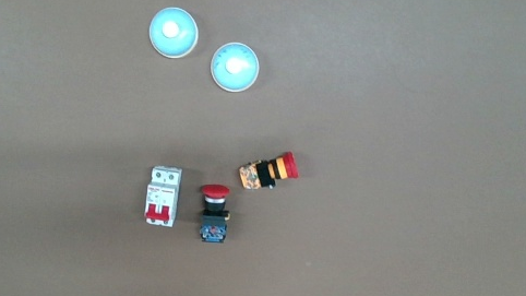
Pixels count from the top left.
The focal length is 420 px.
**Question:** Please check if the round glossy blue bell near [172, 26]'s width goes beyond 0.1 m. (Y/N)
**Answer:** N

